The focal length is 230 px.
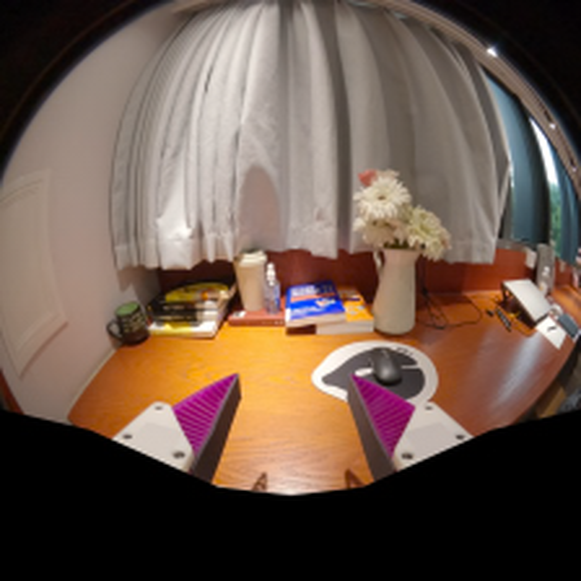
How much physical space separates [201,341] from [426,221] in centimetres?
60.3

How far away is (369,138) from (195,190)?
452mm

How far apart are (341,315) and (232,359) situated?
272 millimetres

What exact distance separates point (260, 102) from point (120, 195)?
45.4 centimetres

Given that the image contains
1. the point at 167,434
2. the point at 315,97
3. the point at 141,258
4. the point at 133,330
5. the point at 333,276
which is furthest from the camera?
the point at 333,276

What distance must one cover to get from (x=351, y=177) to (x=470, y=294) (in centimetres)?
68.0

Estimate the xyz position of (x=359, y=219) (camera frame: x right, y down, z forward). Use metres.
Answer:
(0.153, -0.158, 0.477)

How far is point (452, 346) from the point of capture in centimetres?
44.7

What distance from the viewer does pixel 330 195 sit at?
48.1 cm

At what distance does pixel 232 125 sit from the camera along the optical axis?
413 millimetres

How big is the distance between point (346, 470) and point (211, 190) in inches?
23.23

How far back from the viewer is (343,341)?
1.721ft

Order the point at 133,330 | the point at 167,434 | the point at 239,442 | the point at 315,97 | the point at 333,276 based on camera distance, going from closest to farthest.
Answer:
the point at 167,434
the point at 239,442
the point at 315,97
the point at 133,330
the point at 333,276

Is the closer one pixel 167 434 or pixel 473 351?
pixel 167 434

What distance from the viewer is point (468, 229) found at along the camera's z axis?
0.50 m

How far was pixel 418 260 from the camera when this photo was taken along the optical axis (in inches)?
27.36

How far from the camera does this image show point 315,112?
0.42 meters

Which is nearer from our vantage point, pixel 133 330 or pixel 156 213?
pixel 156 213

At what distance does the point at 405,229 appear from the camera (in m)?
0.40

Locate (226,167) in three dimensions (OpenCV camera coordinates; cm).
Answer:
(-14.7, -28.0, 45.1)

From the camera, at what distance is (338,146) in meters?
0.52

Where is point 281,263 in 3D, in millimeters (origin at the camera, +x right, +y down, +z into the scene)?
(-30, -83, 707)

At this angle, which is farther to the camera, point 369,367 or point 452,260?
point 452,260
